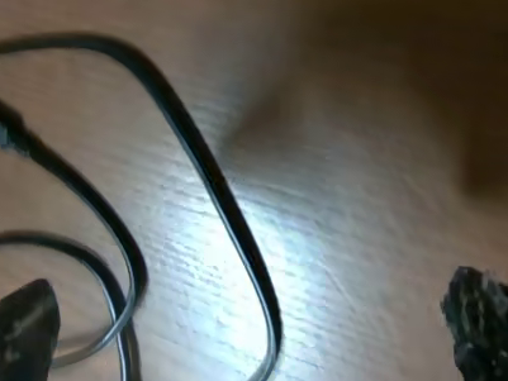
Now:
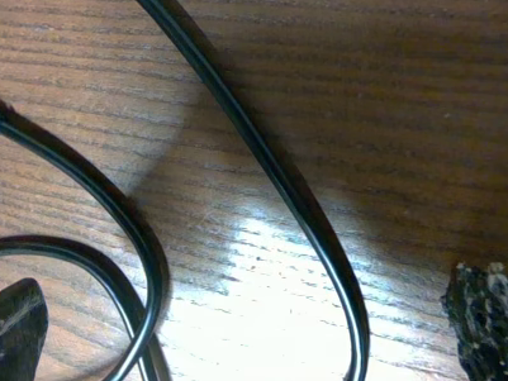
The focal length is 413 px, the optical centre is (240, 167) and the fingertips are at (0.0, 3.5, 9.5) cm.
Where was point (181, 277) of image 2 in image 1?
[155, 279]
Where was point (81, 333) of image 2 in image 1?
[77, 309]
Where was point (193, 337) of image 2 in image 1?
[159, 322]
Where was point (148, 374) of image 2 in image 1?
[123, 346]
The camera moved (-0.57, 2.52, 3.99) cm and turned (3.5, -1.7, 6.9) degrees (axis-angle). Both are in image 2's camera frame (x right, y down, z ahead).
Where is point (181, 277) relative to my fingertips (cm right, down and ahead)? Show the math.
Same point in image 1: (155, 279)
Lens distortion: small
With the camera's turn undone = (155, 279) rotated by (-3.5, 1.7, -6.9) degrees = (182, 315)
Disparity in y = 315 − 277 = 38 px
Pixels from centre = 315 − 167 = 148 px
Depth = (focal length × move down − pixels from centre × move ahead) / disparity = (413 × 2.52 − 148 × 3.99) / 38 = (1040.76 − 590.52) / 38 = 450.24 / 38 = 11.8 cm
Right of the camera = (x − centre x) × depth / focal length = (181 − 240) × 11.8 / 413 = -1.7 cm
Down from the camera = (y − centre y) × depth / focal length = (277 − 167) × 11.8 / 413 = 3.1 cm
Offset = (right, down, depth) − fingertips = (-1.7, 3.1, 11.8) − (0.0, 3.5, 9.5) = (-1.7, -0.4, 2.3) cm
Would closing now pinch that exact spot? no
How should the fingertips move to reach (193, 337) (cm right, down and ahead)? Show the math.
Same point in image 1: (159, 322)
Lens distortion: small
With the camera's turn undone = (159, 322) rotated by (-3.5, 1.7, -6.9) degrees = (191, 359)
Disparity in y = 359 − 337 = 22 px
Pixels from centre = 359 − 167 = 192 px
Depth = (focal length × move down − pixels from centre × move ahead) / disparity = (413 × 2.52 − 192 × 3.99) / 22 = (1040.76 − 766.08) / 22 = 274.68 / 22 = 12.5 cm
Right of the camera = (x − centre x) × depth / focal length = (193 − 240) × 12.5 / 413 = -1.4 cm
Down from the camera = (y − centre y) × depth / focal length = (337 − 167) × 12.5 / 413 = 5.1 cm
Offset = (right, down, depth) − fingertips = (-1.4, 5.1, 12.5) − (0.0, 3.5, 9.5) = (-1.4, 1.6, 3.0) cm
Would closing now pinch that exact spot? no
